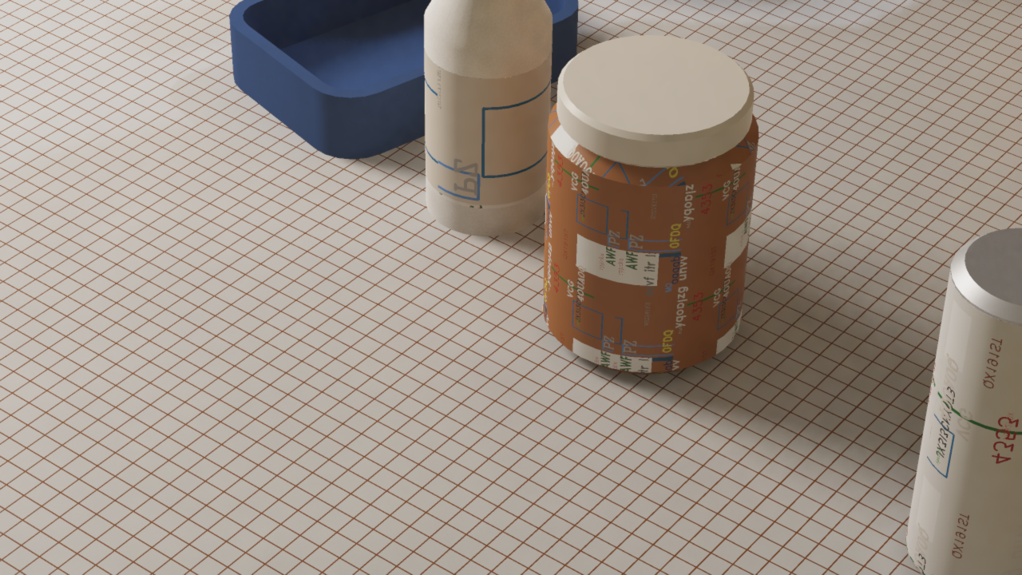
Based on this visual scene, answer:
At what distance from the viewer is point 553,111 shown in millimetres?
891

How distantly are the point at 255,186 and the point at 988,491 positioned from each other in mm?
386

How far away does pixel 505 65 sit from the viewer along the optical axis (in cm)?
93.9

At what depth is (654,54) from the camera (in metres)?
0.891

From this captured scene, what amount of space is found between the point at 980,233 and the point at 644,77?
0.206 m

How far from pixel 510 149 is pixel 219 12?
9.55 inches

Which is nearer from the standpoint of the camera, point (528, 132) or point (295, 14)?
point (528, 132)

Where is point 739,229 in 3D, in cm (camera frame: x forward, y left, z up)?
(88.9, -9.0, 2.3)

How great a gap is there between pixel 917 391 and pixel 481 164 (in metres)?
0.209

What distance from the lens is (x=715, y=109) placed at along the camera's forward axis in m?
0.860

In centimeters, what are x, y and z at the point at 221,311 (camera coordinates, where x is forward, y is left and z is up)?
(94.5, 12.1, -1.0)

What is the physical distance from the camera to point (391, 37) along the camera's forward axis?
44.02 inches

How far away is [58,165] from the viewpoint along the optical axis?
1.030 meters

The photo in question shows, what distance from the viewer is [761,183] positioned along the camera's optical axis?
3.368ft

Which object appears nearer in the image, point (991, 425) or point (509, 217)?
point (991, 425)

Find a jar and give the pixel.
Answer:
(648, 203)

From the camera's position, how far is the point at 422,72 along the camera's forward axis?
1035mm

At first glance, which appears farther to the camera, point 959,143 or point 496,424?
point 959,143
